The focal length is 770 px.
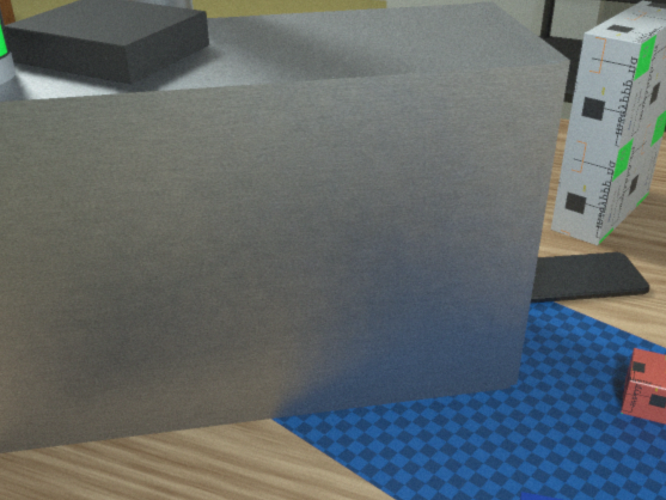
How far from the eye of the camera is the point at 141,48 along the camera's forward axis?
49.8 centimetres

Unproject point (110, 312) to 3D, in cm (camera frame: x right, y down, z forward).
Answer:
(-16.6, 4.7, 56.9)

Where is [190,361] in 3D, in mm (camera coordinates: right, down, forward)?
(-113, 89, 606)

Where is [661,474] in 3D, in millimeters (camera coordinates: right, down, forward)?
(258, 176, 598)

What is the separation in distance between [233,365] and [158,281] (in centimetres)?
10.0

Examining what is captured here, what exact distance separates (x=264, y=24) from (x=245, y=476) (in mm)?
357

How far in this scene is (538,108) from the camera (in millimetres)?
540

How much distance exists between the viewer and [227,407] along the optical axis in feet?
2.093

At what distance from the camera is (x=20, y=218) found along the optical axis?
0.517 meters

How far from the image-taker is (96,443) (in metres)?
0.632

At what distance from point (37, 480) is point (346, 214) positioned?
1.053 feet

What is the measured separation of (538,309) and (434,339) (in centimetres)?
19.2

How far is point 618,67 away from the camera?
78.3 cm

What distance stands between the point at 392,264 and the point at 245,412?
182 millimetres

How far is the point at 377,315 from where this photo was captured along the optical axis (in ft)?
2.012

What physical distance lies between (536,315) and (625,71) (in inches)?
10.37

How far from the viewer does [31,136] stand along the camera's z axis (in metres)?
0.489

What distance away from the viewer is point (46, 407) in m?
0.605
